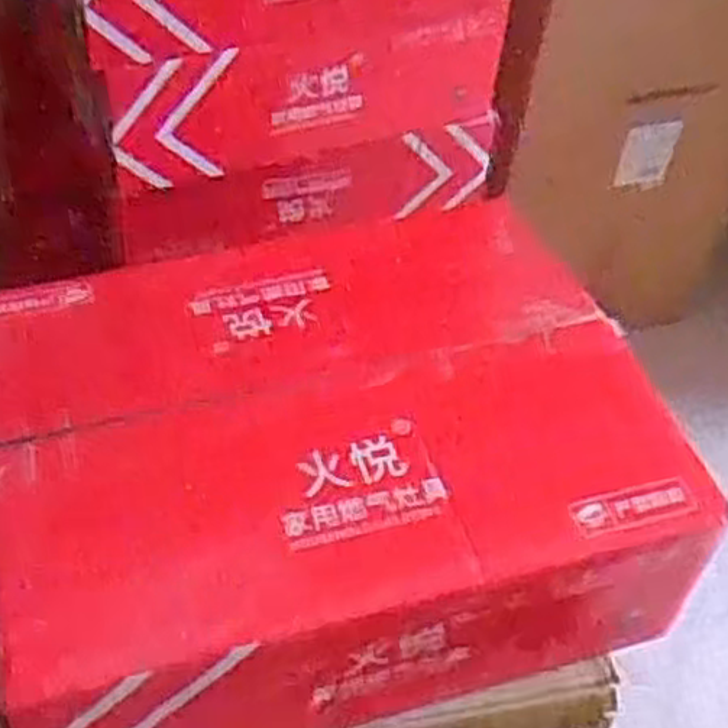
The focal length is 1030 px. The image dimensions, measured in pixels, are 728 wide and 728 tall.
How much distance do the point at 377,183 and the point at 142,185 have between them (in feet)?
0.89

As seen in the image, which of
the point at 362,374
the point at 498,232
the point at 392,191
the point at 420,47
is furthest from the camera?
the point at 392,191

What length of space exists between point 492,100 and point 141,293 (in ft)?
2.09

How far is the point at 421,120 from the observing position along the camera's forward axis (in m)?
1.13

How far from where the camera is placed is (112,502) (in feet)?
1.86

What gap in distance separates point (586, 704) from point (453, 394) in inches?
8.66

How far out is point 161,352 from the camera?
64.8cm

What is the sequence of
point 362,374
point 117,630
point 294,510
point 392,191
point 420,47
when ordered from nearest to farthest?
point 117,630 → point 294,510 → point 362,374 → point 420,47 → point 392,191

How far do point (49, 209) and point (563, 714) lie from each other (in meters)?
0.68

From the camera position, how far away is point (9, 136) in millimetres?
954

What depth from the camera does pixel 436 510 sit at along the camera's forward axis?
58.6cm

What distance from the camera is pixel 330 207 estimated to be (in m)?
1.16

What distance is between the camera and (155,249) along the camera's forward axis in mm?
1100

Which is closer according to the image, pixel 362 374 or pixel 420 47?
pixel 362 374

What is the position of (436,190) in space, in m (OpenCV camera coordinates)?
(0.081, -0.198, 1.212)

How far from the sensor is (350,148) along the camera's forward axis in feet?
3.64

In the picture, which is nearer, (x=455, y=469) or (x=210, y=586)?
(x=210, y=586)

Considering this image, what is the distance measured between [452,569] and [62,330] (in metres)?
0.30

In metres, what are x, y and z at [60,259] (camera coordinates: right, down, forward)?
(-0.320, -0.110, 1.070)

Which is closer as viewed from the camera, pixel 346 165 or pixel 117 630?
pixel 117 630

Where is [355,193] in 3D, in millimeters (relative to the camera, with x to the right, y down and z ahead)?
(-11, -188, 1155)

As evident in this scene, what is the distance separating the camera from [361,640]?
56.5 centimetres

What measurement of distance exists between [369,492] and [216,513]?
8.8cm
